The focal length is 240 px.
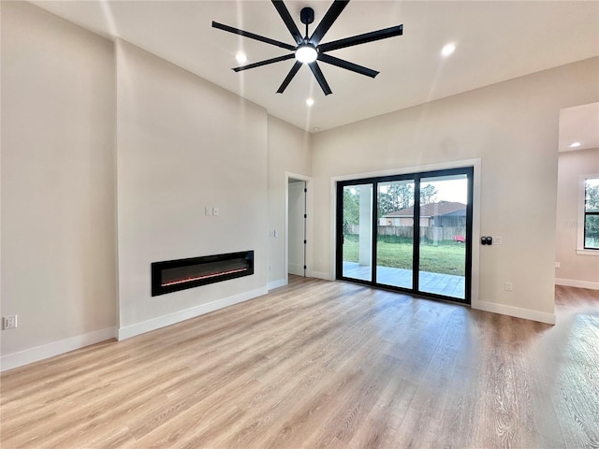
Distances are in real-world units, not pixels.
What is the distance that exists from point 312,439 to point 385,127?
16.5ft

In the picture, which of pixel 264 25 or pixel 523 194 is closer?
pixel 264 25

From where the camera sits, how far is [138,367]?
2371mm

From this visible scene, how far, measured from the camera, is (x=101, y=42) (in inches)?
113

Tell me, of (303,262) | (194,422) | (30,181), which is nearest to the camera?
(194,422)

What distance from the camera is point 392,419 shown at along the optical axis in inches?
69.2

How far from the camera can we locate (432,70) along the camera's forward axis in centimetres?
341

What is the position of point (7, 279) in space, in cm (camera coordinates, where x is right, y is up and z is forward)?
(-282, -53, 232)

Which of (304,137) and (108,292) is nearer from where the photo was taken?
(108,292)

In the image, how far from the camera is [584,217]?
5.12m

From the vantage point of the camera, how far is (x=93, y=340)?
2.82 m

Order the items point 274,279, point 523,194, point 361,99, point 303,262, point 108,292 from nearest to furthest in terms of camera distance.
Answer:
point 108,292 < point 523,194 < point 361,99 < point 274,279 < point 303,262

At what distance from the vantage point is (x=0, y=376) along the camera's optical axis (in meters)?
2.22

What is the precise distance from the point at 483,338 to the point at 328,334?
1.90 meters

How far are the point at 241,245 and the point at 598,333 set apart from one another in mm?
5098

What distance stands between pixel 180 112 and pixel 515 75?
4875mm

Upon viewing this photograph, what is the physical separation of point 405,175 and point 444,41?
7.45 ft

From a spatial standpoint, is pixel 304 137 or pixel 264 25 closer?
pixel 264 25

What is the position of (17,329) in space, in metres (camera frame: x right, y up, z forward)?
(-2.78, -1.04, 2.38)

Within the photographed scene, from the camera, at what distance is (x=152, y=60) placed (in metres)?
3.15

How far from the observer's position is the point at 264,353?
103 inches

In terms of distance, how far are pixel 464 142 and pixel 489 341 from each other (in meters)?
3.06

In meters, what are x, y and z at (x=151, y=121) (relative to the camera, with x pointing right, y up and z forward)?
(-1.93, 1.35, 3.14)
